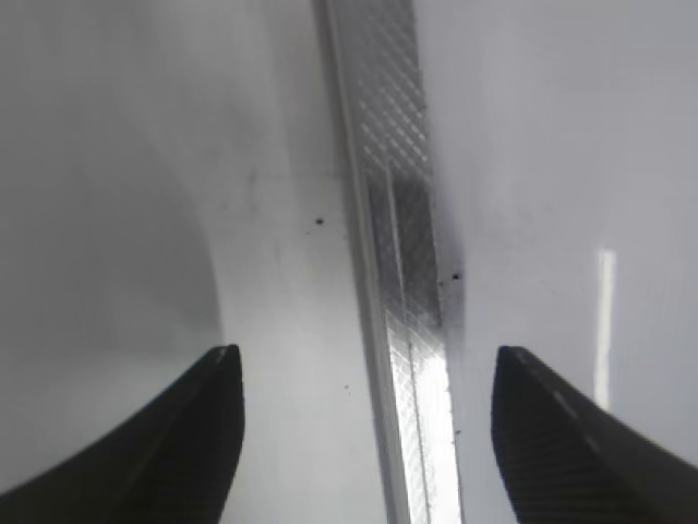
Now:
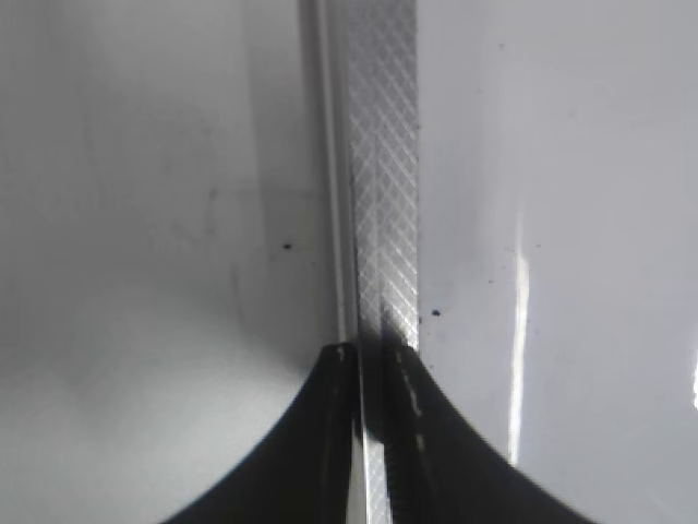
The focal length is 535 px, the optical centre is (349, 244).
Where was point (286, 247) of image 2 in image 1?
[318, 222]
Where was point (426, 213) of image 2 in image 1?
[442, 186]
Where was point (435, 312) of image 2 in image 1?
[455, 276]
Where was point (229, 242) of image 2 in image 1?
[268, 219]
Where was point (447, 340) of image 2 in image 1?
[469, 302]
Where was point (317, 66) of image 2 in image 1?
[336, 61]
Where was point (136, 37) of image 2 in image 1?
[184, 49]
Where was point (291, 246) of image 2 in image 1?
[323, 221]
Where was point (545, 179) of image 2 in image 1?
[555, 150]
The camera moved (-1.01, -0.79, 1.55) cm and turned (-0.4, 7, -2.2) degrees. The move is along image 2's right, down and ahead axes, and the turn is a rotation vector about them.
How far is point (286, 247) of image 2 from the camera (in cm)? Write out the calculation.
In image 1: (318, 222)
Lens distortion: small
Corrected for the turn = (318, 222) rotated by (0.4, -7, 2.2) degrees = (253, 215)
Parallax in x = 253 - 286 = -33 px
Pixels from centre = 253 - 349 = -96 px
Depth = (focal length × move right - pixels from centre × move ahead) / parallax = (535 × (-1.01) - (-96) × 1.55) / (-33) = (-540.35 - (-148.8)) / (-33) = -391.55 / (-33) = 11.9 cm
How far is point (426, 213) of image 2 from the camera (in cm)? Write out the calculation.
In image 1: (442, 186)
Lens distortion: small
Corrected for the turn = (442, 186) rotated by (0.4, -7, 2.2) degrees = (378, 185)
Parallax in x = 378 - 426 = -48 px
Pixels from centre = 378 - 349 = 29 px
Depth = (focal length × move right - pixels from centre × move ahead) / parallax = (535 × (-1.01) - 29 × 1.55) / (-48) = (-540.35 - 44.95) / (-48) = -585.3 / (-48) = 12.2 cm
